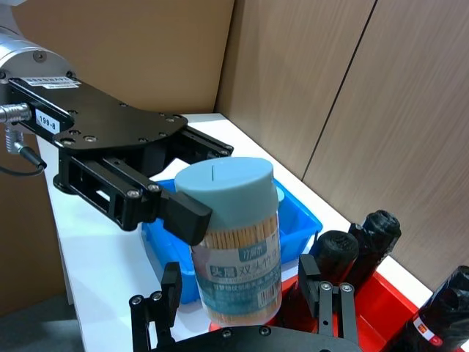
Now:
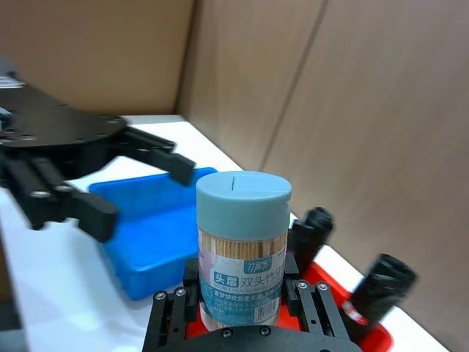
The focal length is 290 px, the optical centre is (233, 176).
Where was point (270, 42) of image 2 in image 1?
[317, 35]
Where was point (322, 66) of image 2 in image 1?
[377, 56]
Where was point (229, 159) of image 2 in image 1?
[274, 159]
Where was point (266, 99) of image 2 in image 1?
[312, 95]
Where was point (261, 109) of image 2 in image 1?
[307, 106]
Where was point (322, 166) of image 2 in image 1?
[377, 165]
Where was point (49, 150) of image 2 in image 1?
[112, 152]
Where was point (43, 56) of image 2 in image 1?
[92, 61]
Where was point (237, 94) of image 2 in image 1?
[281, 91]
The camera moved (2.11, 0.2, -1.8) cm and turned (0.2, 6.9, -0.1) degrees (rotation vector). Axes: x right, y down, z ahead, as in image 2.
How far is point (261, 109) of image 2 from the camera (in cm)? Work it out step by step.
Match in image 1: (307, 106)
Lens distortion: small
With the camera's turn undone = (307, 106) rotated by (-0.2, -6.9, 0.1) degrees = (271, 109)
Disparity in x = 271 - 261 = 10 px
Pixels from centre = 271 - 233 = 38 px
Depth = (focal length * move right - pixels from centre * move ahead) / disparity = (290 * 2.11 - 38 * (-1.8)) / 10 = (611.9 - (-68.4)) / 10 = 680.3 / 10 = 68.0 cm
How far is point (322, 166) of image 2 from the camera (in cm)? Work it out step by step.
Match in image 1: (377, 165)
Lens distortion: small
With the camera's turn undone = (377, 165) rotated by (-0.2, -6.9, 0.1) degrees = (336, 167)
Disparity in x = 336 - 322 = 14 px
Pixels from centre = 336 - 233 = 103 px
Depth = (focal length * move right - pixels from centre * move ahead) / disparity = (290 * 2.11 - 103 * (-1.8)) / 14 = (611.9 - (-185.4)) / 14 = 797.3 / 14 = 56.9 cm
